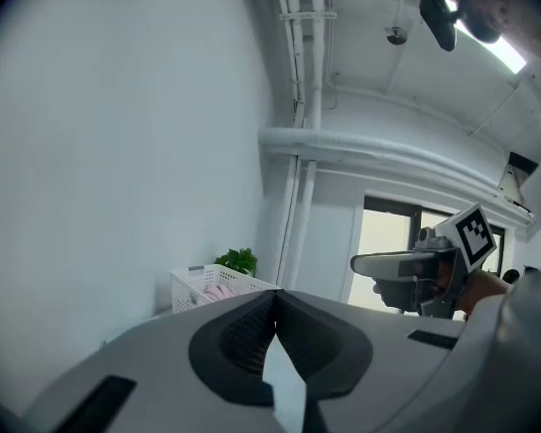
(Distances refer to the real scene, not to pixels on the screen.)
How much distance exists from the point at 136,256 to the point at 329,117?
7.159 ft

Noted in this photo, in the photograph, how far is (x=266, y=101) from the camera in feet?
4.52

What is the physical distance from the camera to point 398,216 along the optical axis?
5.441 feet

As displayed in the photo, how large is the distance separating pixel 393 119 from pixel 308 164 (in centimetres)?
141.8

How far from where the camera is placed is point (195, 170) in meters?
0.69

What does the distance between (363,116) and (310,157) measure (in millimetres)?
1036

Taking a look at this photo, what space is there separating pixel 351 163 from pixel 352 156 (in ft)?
0.33

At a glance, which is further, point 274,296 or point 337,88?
point 337,88

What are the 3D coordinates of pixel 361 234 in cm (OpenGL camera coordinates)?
(113.4, -22.8, -170.2)

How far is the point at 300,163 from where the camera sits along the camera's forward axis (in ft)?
5.14

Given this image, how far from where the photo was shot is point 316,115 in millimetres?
1319

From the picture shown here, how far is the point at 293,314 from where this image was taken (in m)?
0.08

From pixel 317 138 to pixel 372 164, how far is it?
0.62 m

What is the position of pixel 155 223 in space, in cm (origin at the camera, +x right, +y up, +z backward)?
(-45.9, -2.9, -51.4)

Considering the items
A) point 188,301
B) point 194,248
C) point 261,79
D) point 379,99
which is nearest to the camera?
point 188,301

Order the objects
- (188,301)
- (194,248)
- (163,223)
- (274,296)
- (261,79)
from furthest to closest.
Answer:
(261,79) > (194,248) > (163,223) > (188,301) > (274,296)

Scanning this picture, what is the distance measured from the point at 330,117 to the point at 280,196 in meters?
1.18

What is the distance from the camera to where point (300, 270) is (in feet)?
5.26

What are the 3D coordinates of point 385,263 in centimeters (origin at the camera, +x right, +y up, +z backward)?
(16.0, -6.5, -17.5)

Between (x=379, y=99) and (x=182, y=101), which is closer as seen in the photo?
(x=182, y=101)

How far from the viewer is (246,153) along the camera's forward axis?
47.17 inches

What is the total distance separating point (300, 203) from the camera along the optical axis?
1593 mm

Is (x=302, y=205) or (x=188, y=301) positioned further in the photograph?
(x=302, y=205)
